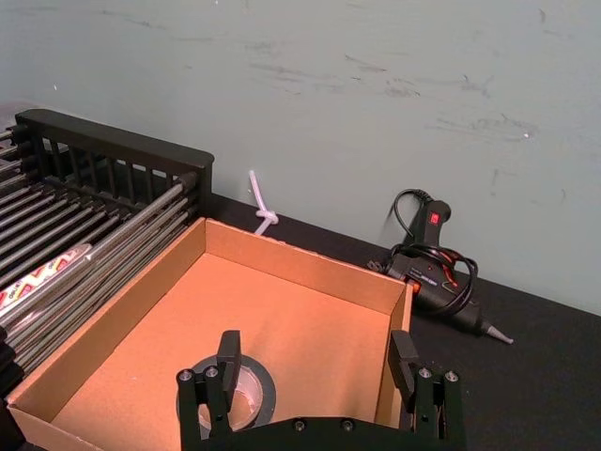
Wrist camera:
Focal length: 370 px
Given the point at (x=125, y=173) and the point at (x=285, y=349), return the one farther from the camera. The point at (x=125, y=173)
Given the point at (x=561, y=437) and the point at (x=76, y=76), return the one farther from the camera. The point at (x=76, y=76)
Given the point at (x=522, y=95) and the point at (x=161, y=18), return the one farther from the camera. The point at (x=161, y=18)
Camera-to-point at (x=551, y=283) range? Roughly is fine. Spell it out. Thirty-eight centimetres
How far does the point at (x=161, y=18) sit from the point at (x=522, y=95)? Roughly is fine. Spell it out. Thirty-six centimetres
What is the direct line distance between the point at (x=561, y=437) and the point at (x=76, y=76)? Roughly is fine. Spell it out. Sixty-one centimetres
